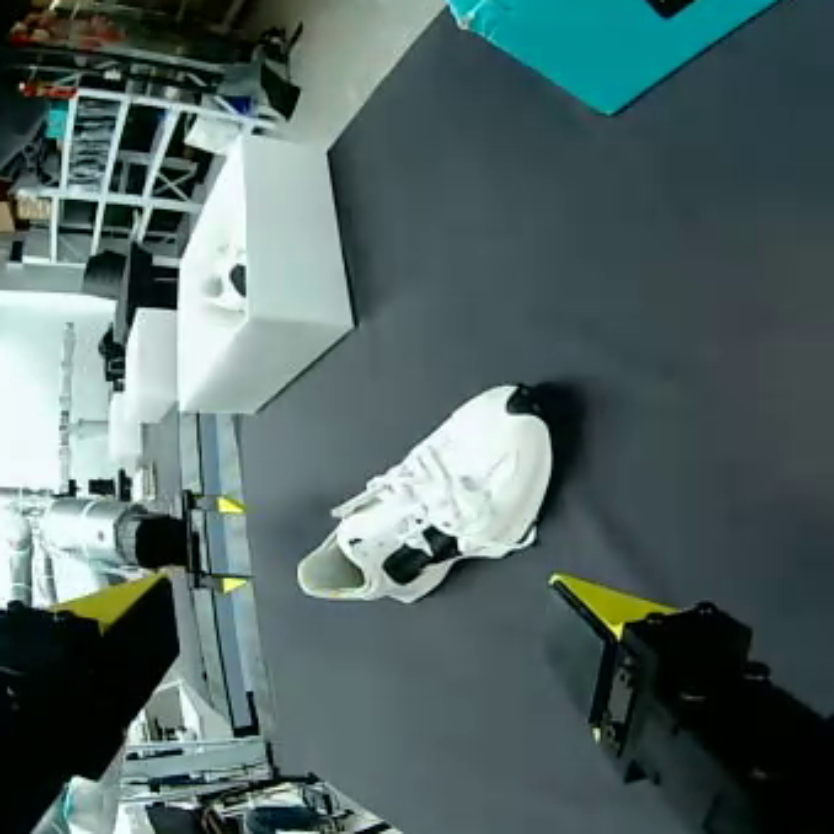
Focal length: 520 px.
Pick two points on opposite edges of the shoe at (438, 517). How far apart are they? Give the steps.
Real size ≈ 9.3 cm
Endpoints: (396, 465), (470, 557)
Size in the image = √((470 - 396)² + (557 - 465)²) = 118 px
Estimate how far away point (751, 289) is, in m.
0.24
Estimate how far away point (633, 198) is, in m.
0.32
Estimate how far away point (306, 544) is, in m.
0.75
